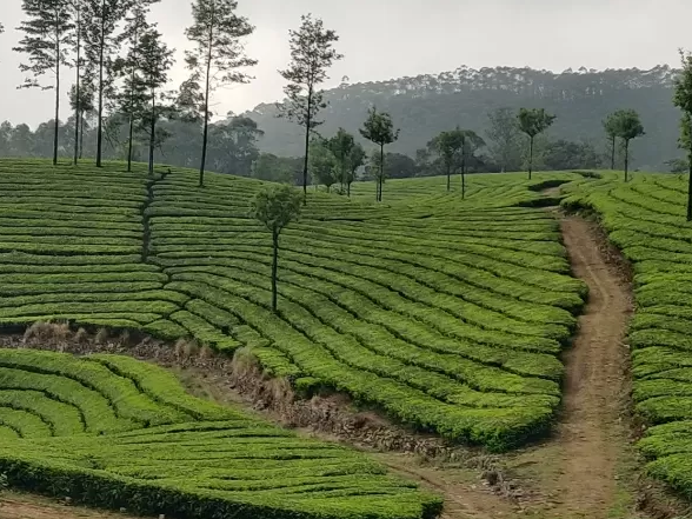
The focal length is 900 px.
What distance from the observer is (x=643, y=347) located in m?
27.4

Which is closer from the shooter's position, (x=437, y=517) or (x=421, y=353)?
(x=437, y=517)

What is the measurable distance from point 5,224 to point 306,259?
61.6 feet

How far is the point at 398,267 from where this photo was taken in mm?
39285

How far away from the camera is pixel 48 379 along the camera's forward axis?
30388 millimetres

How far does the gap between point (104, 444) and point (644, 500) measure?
13184 millimetres

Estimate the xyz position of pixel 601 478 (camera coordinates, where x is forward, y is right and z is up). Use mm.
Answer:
(21311, 5983, -5114)

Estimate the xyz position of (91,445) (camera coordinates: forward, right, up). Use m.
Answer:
(23.08, -6.48, -4.72)

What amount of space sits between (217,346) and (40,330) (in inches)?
323

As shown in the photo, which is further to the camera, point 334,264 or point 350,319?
point 334,264

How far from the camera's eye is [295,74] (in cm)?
6473

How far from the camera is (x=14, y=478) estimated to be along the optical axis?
63.7ft

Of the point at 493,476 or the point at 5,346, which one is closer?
the point at 493,476

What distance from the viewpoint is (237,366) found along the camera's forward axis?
31.6 m

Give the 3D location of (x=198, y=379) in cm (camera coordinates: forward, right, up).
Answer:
(3225, -526, -426)

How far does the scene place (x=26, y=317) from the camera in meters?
37.2

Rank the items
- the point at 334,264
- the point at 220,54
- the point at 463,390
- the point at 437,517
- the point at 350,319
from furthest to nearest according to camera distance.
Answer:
1. the point at 220,54
2. the point at 334,264
3. the point at 350,319
4. the point at 463,390
5. the point at 437,517

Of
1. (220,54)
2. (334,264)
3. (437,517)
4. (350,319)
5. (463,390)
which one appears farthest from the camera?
(220,54)

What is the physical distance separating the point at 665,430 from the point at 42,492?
14.4m

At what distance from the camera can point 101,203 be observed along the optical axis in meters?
54.1

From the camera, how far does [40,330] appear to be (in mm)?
36300

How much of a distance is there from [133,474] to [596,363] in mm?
14654

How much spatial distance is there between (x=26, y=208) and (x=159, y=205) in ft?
25.1
